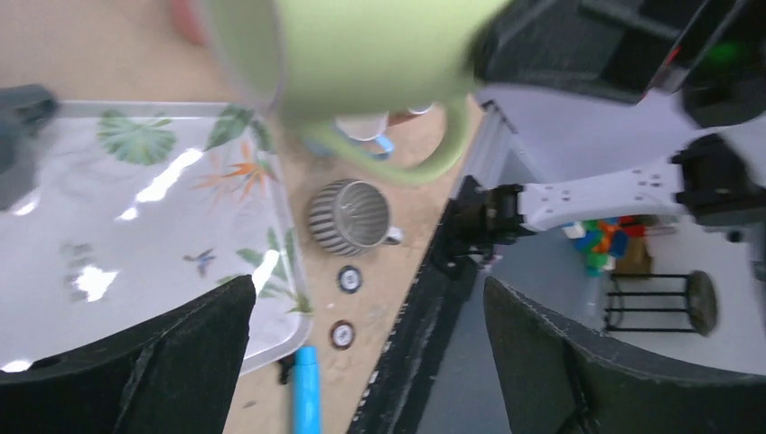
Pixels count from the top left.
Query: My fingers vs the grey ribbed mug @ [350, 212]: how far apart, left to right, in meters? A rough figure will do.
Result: Roughly 0.04 m left.
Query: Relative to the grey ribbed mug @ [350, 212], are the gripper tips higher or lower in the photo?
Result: In the photo, the gripper tips appear lower than the grey ribbed mug @ [350, 212].
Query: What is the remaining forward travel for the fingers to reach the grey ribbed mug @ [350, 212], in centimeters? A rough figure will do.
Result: Close to 27 cm.
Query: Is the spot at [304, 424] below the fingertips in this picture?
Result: Yes.
